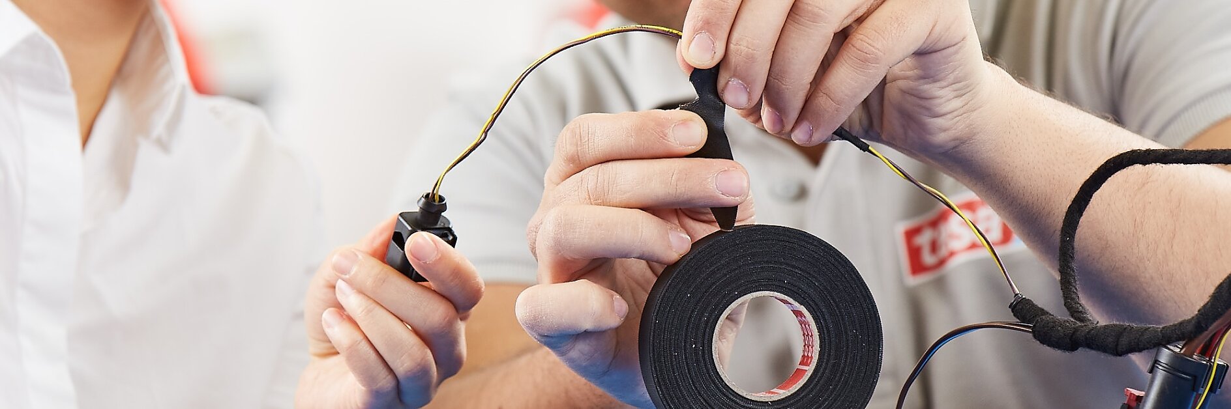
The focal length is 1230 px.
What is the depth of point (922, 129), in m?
0.425
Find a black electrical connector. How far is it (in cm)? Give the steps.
Location: (418, 224)
Edges: (393, 267), (443, 197)
Apparent size = √((443 − 393)² + (267 − 197)²) = 86 px
True size ≈ 3.0 cm
Distance = focal length × true size / apparent size = 1230 × 3.0 / 86 = 42.9 cm
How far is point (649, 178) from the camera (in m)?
0.384
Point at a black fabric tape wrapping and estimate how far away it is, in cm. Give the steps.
Location: (714, 128)
Edges: (702, 70), (726, 228)
Apparent size = √((726 − 702)² + (228 − 70)²) = 160 px
True size ≈ 5.0 cm
Distance = focal length × true size / apparent size = 1230 × 5.0 / 160 = 38.4 cm
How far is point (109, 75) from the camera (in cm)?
56.6
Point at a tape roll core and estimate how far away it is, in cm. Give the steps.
Location: (802, 354)
Edges: (774, 399), (782, 294)
Apparent size = √((782 − 774)² + (399 − 294)²) = 105 px
True size ≈ 3.2 cm
Distance = focal length × true size / apparent size = 1230 × 3.2 / 105 = 37.5 cm
